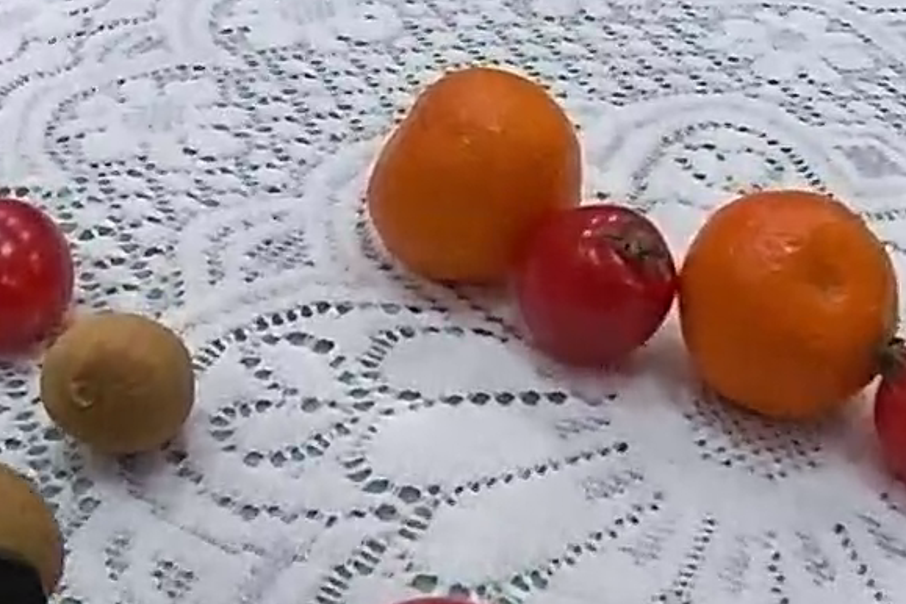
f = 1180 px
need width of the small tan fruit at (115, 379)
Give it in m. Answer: 0.028
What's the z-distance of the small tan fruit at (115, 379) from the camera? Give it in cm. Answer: 19.8
